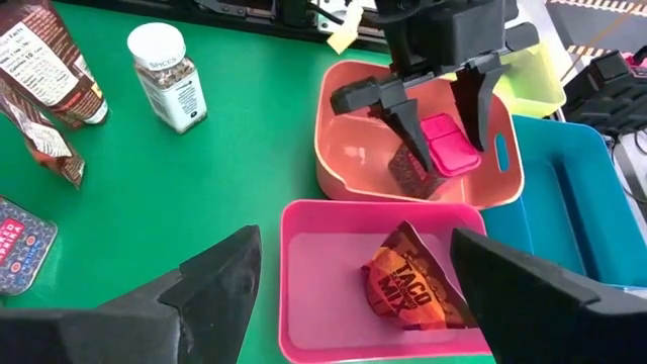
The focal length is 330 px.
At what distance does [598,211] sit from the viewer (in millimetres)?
367

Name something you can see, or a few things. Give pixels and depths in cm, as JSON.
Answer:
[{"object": "taco sachet", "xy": [413, 288], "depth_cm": 25.4}, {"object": "pink bin", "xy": [302, 293], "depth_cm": 31.2}]

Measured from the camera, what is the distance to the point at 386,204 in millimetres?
295

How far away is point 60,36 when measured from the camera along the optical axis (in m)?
0.300

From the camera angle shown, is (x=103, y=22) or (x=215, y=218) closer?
(x=215, y=218)

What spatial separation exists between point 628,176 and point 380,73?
190.6 centimetres

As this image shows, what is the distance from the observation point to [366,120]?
0.417 m

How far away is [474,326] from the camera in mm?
208

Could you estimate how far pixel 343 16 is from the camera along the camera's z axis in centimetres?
47.1

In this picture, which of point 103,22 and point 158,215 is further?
point 103,22

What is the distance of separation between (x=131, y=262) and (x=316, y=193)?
192mm

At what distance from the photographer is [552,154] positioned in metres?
0.419

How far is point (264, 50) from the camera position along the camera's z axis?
453mm

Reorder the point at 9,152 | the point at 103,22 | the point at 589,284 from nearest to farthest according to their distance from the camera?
the point at 589,284
the point at 9,152
the point at 103,22

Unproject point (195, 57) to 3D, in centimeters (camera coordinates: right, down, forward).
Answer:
(-17.3, -16.7, 42.9)

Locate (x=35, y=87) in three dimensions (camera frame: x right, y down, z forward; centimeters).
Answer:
(-26.0, -8.6, 29.0)

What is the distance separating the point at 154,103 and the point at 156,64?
7.0cm

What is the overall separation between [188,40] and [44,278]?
0.322m
